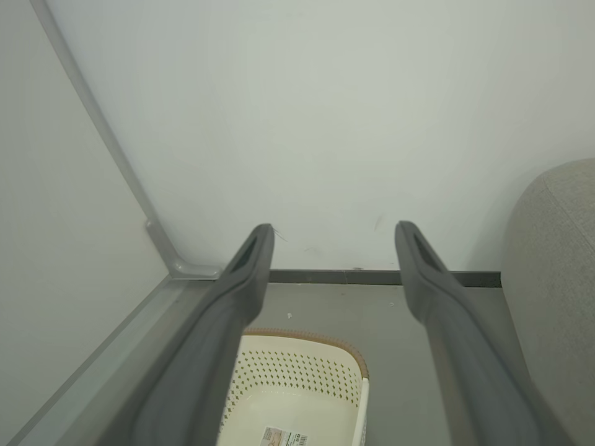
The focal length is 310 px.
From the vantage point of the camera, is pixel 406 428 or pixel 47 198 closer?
pixel 406 428

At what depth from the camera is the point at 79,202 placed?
66.7 cm

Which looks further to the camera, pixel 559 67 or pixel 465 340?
pixel 559 67

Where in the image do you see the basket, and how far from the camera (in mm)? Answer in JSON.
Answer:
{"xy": [292, 371], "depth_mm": 550}

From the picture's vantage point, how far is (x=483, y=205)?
54.7cm

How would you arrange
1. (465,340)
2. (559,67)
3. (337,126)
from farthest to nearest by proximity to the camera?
(337,126) > (559,67) > (465,340)

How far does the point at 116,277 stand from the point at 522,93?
87.6 centimetres

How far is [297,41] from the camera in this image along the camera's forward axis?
0.49m

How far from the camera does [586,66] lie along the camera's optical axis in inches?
15.00

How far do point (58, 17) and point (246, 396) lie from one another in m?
0.81

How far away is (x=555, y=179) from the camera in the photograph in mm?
383

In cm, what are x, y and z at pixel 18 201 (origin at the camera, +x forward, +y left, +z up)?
(56.7, 50.2, 4.0)

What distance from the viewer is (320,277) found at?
791mm

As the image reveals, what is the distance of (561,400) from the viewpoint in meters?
0.28

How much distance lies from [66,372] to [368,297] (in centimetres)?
65.4

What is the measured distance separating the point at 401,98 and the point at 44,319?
766mm

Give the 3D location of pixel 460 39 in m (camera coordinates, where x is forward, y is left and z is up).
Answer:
(0.419, -0.233, 0.263)

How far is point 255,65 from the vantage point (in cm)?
53.8
